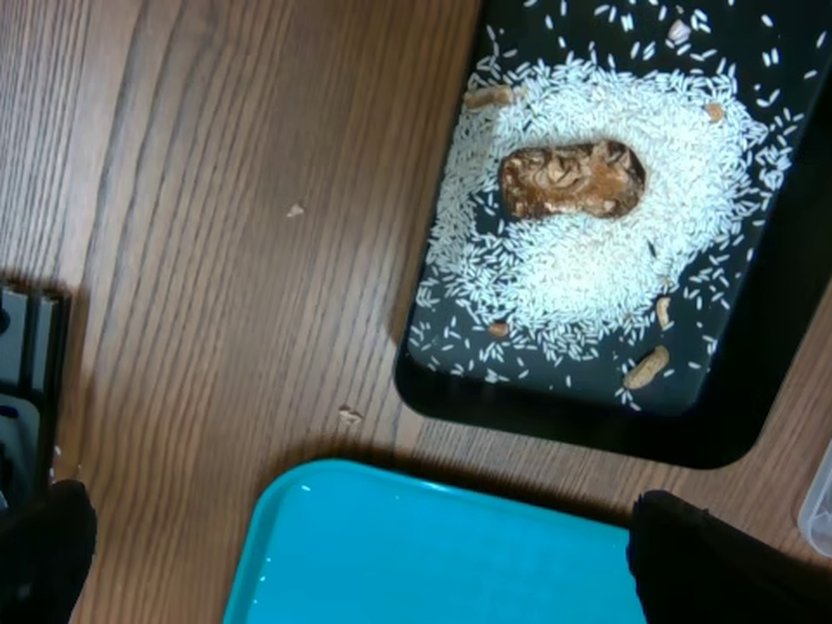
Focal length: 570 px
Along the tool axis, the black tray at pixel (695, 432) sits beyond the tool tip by eighteen centimetres.
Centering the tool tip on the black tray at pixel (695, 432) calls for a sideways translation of eighteen centimetres right.
